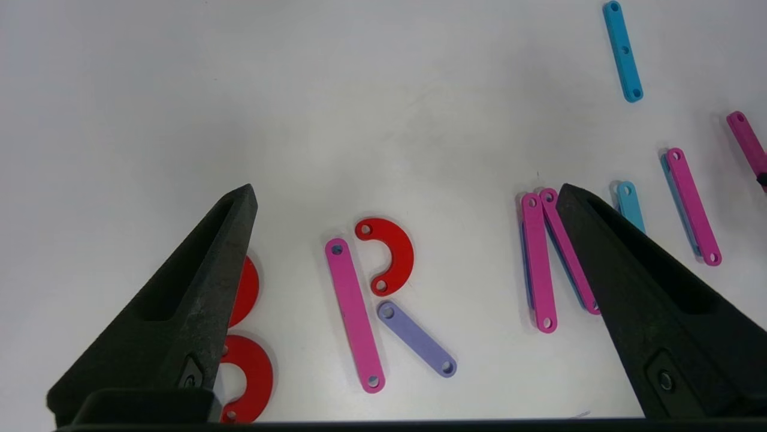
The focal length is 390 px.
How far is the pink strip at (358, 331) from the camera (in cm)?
32.3
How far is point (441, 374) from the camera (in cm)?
33.5
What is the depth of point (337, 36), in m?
0.366
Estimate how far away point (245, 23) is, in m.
0.351
